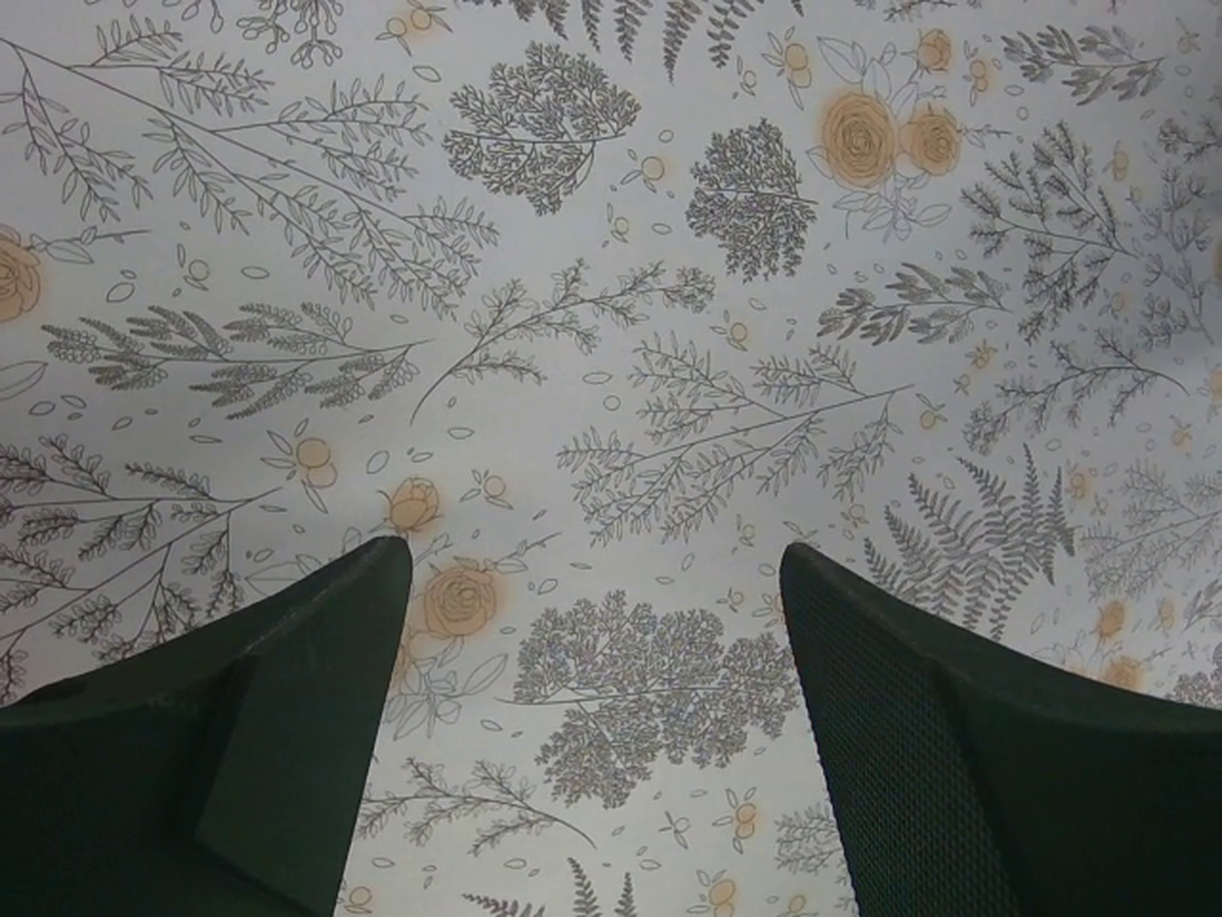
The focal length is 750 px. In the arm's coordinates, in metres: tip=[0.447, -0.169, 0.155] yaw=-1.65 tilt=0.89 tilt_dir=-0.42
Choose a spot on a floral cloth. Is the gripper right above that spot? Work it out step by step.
Floral cloth: pixel (604, 300)
Spot straight below the gripper: (456, 498)
Offset right in the picture ≈ 0.055 m
Offset up in the picture ≈ 0.073 m
Picture right, in the arm's axes = (cos(yaw), sin(yaw)) = (cos(-1.65), sin(-1.65)) = (-0.079, -0.997)
Picture up, in the arm's axes = (-sin(yaw), cos(yaw)) = (0.997, -0.079)
Move = offset right × picture right + offset up × picture up = 0.055 × (-0.079, -0.997) + 0.073 × (0.997, -0.079) = (0.068, -0.061) m
Target = tip + move = (0.447, -0.169) + (0.068, -0.061) = (0.515, -0.230) m
Length of the move = √(0.068² + (-0.061)²) = 0.091 m
Lined up (within 0.02 m)? 0.091 ≥ 0.02, so no
